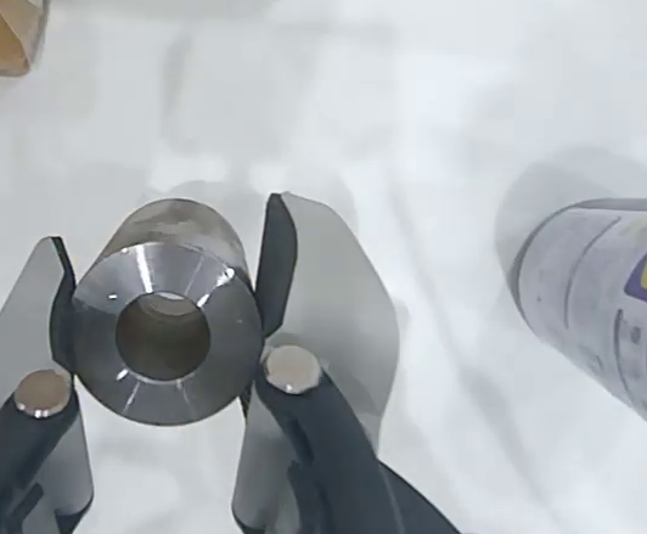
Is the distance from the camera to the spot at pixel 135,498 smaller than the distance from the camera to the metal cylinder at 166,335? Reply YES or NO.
NO.

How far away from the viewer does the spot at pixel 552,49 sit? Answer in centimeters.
17.6 centimeters.

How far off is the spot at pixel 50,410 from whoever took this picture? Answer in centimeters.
6.9 centimeters.

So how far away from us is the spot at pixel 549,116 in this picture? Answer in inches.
7.1 inches.

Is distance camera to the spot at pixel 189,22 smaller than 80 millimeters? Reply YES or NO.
NO.

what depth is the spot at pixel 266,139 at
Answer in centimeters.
18.5 centimeters.

